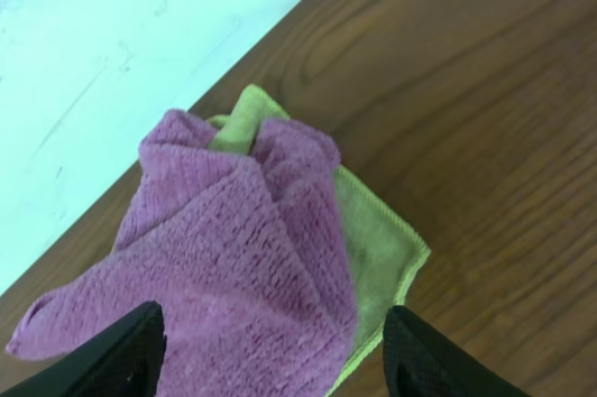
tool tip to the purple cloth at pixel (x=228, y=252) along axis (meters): 0.061
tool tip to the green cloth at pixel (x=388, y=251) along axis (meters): 0.080
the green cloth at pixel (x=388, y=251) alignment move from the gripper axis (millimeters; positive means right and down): (57, 26)
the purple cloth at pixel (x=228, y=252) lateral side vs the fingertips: left
